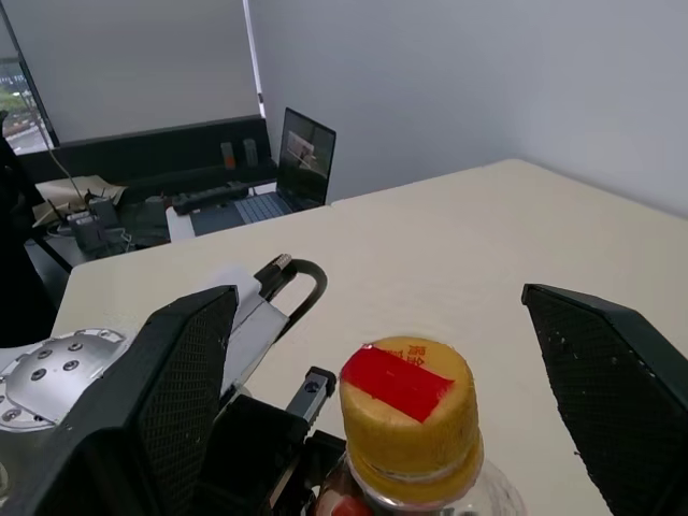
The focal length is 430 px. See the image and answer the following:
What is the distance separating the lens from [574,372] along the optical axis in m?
0.082

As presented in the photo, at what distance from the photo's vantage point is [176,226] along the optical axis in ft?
3.102

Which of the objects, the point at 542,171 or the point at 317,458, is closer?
the point at 317,458

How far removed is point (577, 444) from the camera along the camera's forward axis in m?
0.081

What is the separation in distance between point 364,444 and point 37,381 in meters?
0.153

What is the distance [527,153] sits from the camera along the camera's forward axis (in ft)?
2.560

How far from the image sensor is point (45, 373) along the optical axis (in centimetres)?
16.9

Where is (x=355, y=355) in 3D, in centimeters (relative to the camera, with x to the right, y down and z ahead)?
(0.3, 2.2, 9.2)

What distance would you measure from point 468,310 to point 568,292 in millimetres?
351

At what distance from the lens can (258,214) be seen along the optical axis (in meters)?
0.978

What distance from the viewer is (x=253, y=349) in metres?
0.120

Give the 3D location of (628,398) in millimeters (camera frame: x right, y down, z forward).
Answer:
(47, 23, 68)

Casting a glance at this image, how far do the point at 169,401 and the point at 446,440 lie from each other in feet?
0.160

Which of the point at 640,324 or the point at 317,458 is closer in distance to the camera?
the point at 640,324

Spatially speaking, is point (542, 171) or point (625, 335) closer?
point (625, 335)

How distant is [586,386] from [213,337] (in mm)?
73

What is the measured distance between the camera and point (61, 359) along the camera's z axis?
6.85 inches

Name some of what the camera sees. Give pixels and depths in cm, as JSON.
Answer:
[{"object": "open laptop", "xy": [301, 156], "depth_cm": 102.7}, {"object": "yellow cap", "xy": [411, 407], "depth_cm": 7.7}]
